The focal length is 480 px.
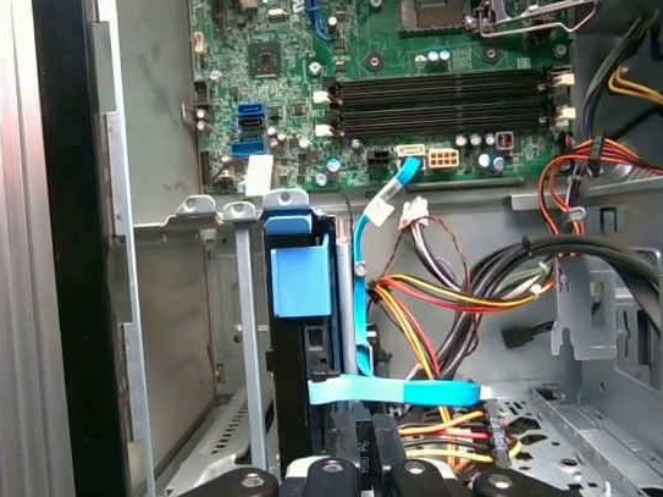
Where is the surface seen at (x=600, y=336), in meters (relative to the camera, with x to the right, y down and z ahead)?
(0.154, 0.050, 0.273)

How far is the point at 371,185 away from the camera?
323mm

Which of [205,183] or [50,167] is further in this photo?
[205,183]

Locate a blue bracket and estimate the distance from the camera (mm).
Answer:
(300, 283), 182 mm

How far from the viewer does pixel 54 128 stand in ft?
0.55

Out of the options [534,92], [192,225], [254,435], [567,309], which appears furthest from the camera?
[534,92]

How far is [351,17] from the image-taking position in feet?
1.03

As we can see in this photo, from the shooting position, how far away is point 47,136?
0.550 feet

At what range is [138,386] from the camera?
178mm

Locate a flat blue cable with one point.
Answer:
[397, 393]

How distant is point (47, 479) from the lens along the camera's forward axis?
0.36 meters

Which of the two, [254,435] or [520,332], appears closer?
[254,435]

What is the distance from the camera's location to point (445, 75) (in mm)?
306

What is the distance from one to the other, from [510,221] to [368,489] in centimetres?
24.1

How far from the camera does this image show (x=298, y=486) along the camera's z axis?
0.359 feet

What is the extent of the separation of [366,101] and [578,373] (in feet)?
0.77

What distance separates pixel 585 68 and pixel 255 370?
0.29 m

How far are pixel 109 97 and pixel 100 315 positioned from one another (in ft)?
0.26

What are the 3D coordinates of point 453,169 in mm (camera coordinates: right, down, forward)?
(80, -52, 314)
